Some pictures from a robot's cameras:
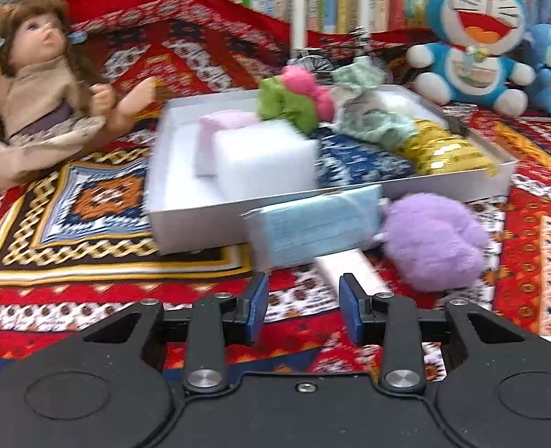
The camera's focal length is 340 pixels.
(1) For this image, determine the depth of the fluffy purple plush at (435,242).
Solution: 0.173 m
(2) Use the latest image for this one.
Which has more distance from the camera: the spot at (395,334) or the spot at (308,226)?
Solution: The spot at (308,226)
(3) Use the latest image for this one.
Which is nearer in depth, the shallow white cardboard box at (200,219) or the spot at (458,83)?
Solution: The shallow white cardboard box at (200,219)
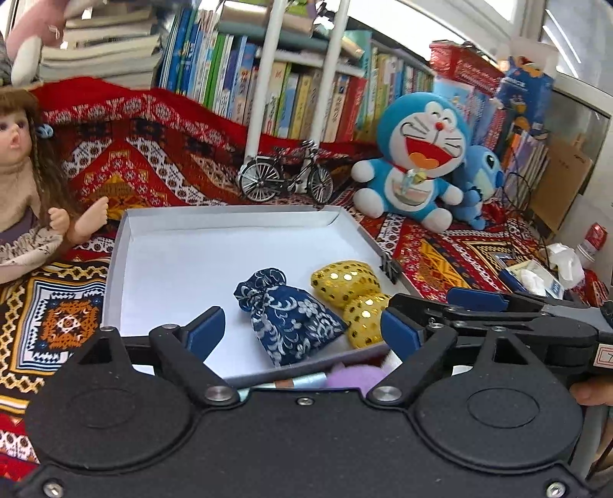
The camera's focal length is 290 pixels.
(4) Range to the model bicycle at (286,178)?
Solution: 0.458 m
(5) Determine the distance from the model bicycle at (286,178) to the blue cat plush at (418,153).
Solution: 0.223 m
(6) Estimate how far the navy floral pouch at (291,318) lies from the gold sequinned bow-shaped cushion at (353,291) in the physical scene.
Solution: 0.073 m
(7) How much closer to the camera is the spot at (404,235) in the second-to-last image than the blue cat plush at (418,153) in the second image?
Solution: 0.248 m
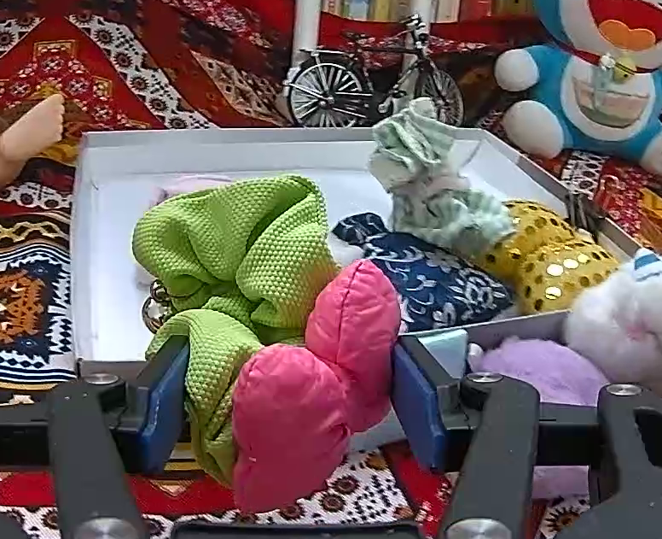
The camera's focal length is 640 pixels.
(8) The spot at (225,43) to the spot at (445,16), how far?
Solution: 0.229 m
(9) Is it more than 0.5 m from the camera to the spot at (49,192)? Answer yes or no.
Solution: No
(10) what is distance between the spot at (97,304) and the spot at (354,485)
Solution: 0.148 m
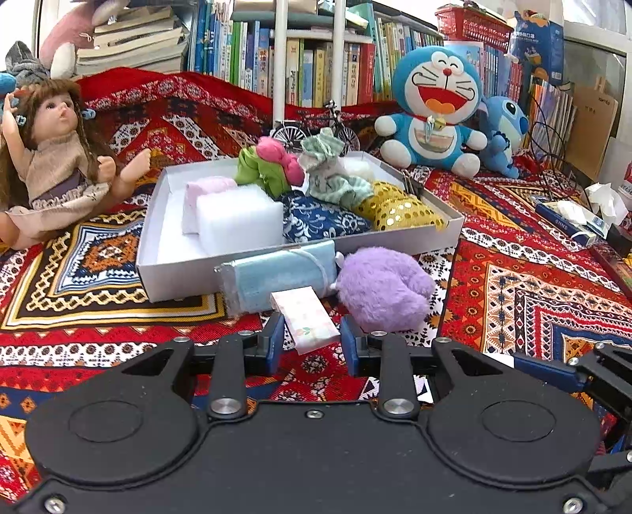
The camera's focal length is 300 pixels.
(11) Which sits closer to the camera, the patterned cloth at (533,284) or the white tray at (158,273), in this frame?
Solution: The white tray
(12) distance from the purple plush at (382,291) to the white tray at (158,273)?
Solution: 0.154 m
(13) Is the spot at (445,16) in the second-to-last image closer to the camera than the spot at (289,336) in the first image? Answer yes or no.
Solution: No
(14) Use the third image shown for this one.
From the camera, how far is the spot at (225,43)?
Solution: 0.512 m
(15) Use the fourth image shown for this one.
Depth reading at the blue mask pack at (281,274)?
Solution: 0.202 m
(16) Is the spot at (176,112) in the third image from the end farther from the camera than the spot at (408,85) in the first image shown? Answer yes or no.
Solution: No
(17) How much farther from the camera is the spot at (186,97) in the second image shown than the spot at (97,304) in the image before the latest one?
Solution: 0.068 m
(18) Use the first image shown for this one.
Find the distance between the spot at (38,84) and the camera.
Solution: 0.269 m
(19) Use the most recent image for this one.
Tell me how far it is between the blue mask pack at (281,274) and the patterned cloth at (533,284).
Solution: 0.251 m
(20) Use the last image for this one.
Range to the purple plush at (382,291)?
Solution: 0.185 m
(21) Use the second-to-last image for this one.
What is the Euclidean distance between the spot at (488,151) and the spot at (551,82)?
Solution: 0.137 m
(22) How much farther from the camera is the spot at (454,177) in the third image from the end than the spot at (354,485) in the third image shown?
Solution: 0.374 m
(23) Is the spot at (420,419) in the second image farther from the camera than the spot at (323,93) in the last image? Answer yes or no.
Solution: No
